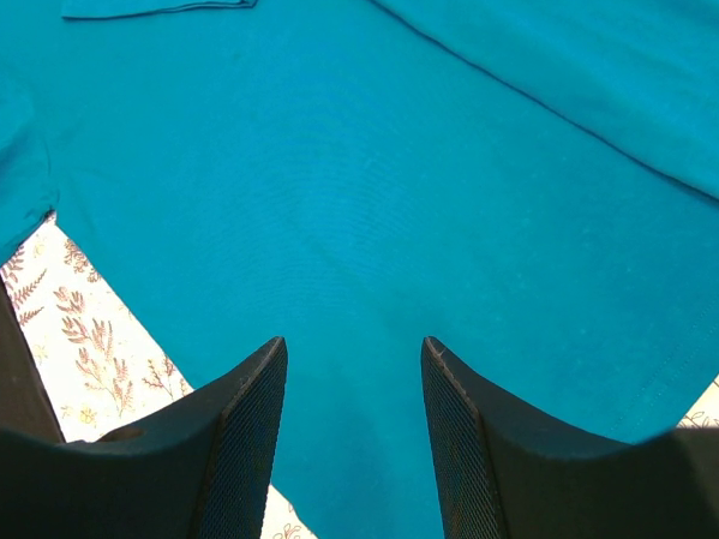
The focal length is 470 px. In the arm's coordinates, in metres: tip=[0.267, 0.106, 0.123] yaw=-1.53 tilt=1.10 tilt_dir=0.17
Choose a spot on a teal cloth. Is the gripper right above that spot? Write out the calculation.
Teal cloth: pixel (299, 168)
Spot straight below the gripper: (406, 364)
Offset right in the image ≈ -0.064 m
Offset up in the image ≈ 0.120 m
Image right, in the arm's axes = (cos(yaw), sin(yaw)) = (cos(-1.53), sin(-1.53)) = (0.041, -0.999)
Image up, in the arm's axes = (-sin(yaw), cos(yaw)) = (0.999, 0.041)
Move = offset right × image right + offset up × image up = -0.064 × (0.041, -0.999) + 0.120 × (0.999, 0.041) = (0.117, 0.069) m
New position = tip + move = (0.267, 0.106) + (0.117, 0.069) = (0.384, 0.175) m
Distance to move = √(0.117² + 0.069²) = 0.136 m
Lined up (within 0.02 m)? 0.136 ≥ 0.02, so no
